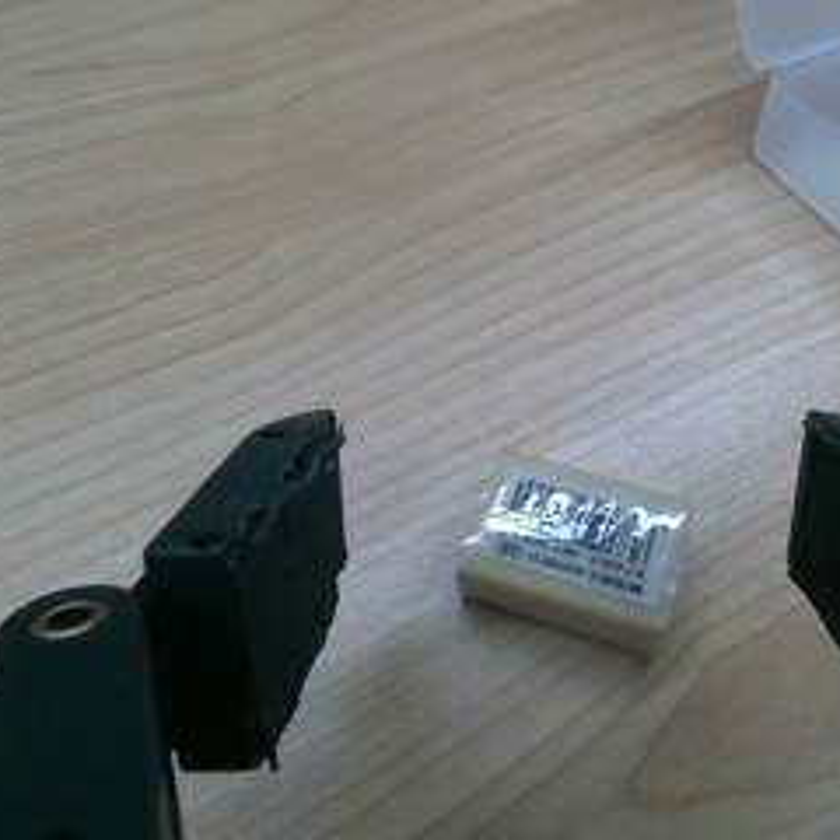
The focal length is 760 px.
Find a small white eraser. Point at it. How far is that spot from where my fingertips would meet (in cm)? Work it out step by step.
Where the fingertips would meet: at (558, 470), depth: about 11.4 cm
Small white eraser: at (568, 554), depth: about 11.5 cm
Ahead = object depth - fingertip depth = 11.5 - 11.4 = 0.1 cm
Right of the fingertips: about 0.2 cm
Down from the fingertips: about 1.3 cm
Distance = sqrt(ahead^2 + right^2 + down^2) = sqrt(0.1^2 + 0.2^2 + 1.3^2) = 1.3 cm
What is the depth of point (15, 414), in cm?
14.4
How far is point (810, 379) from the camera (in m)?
0.15
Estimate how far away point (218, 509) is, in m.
0.07
